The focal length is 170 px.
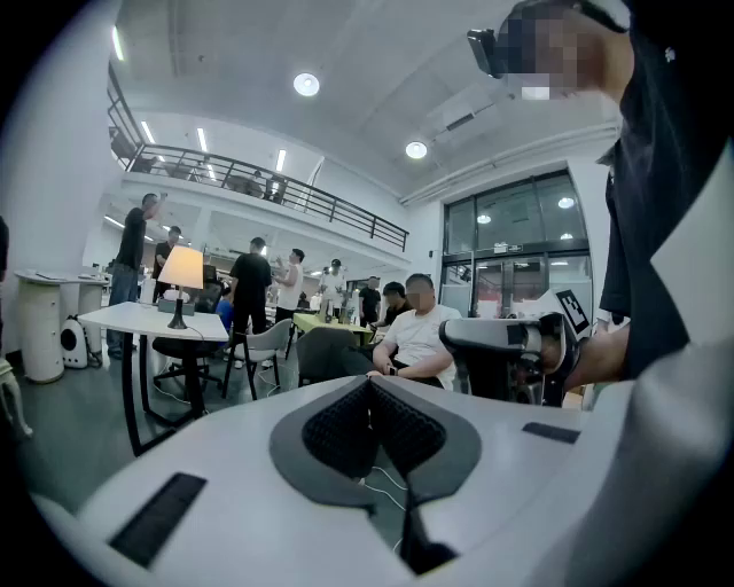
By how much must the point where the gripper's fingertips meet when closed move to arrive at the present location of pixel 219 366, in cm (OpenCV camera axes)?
(-176.9, 81.4, 149.8)

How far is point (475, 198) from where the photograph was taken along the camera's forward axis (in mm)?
3990

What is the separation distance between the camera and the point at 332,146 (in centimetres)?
378.6

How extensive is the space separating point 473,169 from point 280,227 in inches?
188.61

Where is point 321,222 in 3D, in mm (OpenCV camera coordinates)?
(-1054, -1633, 3763)

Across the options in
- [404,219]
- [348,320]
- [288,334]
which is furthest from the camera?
[404,219]

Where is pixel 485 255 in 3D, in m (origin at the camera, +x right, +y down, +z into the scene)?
(2.784, -0.913, 3.584)

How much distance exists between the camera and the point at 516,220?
3.092 m

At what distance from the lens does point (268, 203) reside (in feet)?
10.165

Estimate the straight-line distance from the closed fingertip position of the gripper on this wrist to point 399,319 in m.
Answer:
1.199

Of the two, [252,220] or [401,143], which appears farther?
[401,143]

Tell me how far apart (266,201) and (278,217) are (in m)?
0.420

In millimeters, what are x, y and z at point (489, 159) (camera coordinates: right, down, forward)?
(2829, -3122, 2941)

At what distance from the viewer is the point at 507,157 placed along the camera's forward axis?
8.736 ft

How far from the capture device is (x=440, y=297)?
447.0 centimetres

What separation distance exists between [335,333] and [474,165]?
493.0cm

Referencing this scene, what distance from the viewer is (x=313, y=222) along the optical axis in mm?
3653

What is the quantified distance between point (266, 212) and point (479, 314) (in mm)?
5169

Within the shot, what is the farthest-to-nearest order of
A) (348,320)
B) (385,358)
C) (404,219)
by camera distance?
1. (404,219)
2. (348,320)
3. (385,358)

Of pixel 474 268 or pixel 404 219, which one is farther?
pixel 404 219

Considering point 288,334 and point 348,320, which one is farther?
point 348,320

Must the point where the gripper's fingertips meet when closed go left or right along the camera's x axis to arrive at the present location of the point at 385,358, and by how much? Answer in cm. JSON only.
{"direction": "right", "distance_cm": 9.7}

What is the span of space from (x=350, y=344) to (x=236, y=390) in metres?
1.240

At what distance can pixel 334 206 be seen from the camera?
13.603 ft

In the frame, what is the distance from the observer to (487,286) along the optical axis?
3501mm

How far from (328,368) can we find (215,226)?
13.990 ft

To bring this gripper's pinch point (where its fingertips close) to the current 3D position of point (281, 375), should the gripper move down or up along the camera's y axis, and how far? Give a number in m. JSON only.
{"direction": "down", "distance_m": 0.925}
